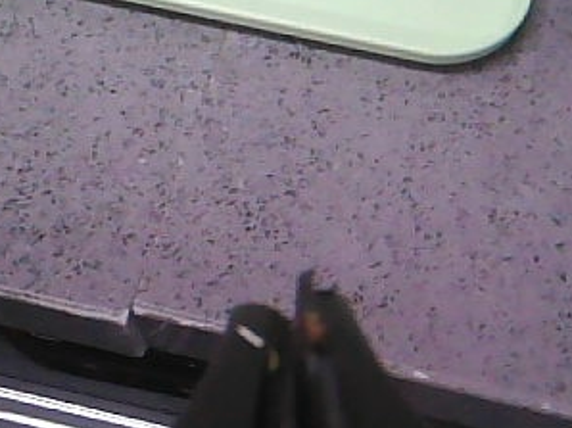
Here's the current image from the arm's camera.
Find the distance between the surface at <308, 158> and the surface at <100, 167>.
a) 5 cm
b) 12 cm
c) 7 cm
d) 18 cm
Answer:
c)
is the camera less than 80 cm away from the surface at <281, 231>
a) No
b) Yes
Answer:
b)
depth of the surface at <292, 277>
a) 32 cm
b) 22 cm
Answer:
a)
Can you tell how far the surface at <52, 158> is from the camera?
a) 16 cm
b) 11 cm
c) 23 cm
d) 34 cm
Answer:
d)
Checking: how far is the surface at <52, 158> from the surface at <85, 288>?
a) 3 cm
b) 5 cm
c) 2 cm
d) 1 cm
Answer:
b)
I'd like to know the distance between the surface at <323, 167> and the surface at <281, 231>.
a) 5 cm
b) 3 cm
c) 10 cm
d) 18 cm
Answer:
b)
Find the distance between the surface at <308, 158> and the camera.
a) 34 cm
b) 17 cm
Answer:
a)
